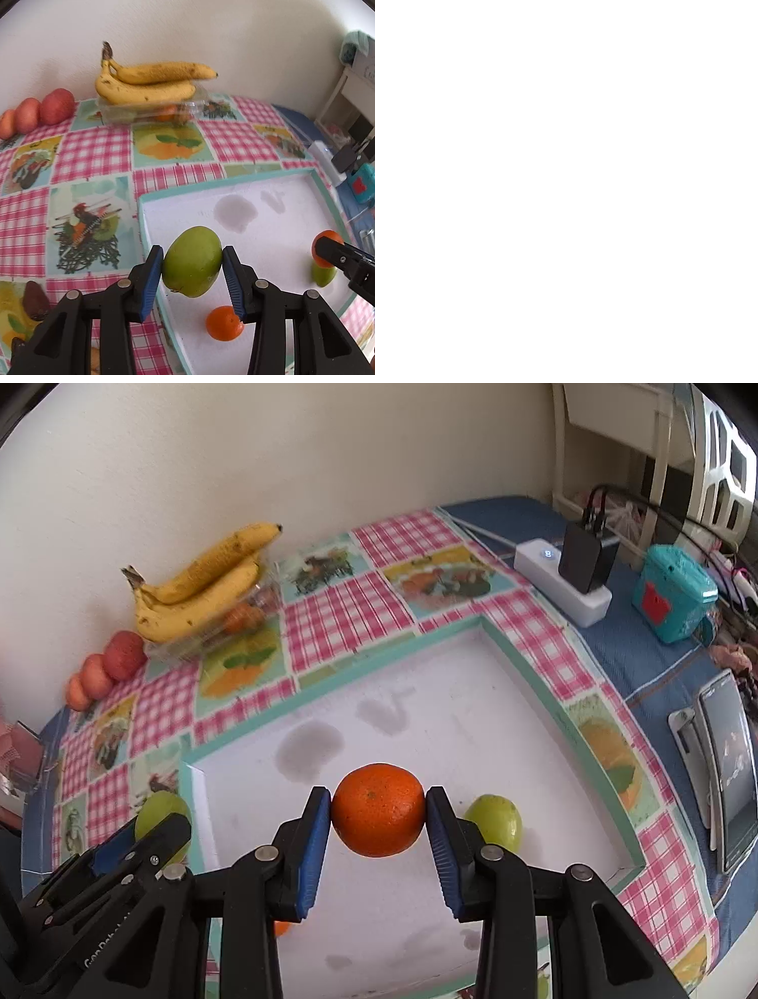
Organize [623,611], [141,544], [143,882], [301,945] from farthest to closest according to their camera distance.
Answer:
[141,544], [623,611], [301,945], [143,882]

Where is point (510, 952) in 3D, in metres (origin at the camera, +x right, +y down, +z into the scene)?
(0.025, 0.048, 0.038)

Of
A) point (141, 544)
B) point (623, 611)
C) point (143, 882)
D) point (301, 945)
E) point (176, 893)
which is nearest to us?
point (176, 893)

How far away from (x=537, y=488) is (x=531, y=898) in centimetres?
62.9

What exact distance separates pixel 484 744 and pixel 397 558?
0.864 feet

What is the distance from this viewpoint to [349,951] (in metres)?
0.152

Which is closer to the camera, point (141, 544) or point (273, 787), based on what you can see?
point (273, 787)

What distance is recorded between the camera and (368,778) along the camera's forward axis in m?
0.114

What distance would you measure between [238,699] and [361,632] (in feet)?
0.453

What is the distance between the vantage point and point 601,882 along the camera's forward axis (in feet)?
0.170

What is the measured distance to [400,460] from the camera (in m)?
0.366

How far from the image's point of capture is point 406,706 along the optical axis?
0.244 metres

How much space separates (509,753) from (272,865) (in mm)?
185

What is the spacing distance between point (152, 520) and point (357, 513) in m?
0.310

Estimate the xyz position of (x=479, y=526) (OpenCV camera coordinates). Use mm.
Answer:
(143, -237, 380)

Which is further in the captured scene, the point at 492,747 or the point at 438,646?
the point at 438,646

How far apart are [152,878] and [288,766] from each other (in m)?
0.152

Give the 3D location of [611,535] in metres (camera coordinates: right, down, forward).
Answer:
(0.208, -0.145, 0.194)

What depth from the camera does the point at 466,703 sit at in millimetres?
234

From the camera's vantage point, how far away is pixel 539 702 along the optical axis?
208mm

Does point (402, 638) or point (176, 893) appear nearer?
point (176, 893)

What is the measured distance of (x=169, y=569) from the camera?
0.373 metres

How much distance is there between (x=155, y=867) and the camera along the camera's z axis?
98mm
